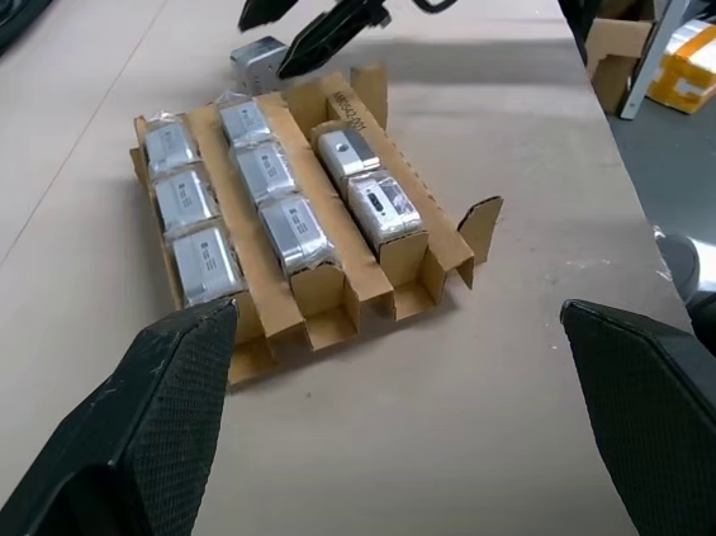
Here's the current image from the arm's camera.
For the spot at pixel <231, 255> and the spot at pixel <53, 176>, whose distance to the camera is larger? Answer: spot at pixel <53, 176>
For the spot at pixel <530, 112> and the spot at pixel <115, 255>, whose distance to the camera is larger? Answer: spot at pixel <530, 112>
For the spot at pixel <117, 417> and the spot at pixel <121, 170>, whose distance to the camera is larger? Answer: spot at pixel <121, 170>
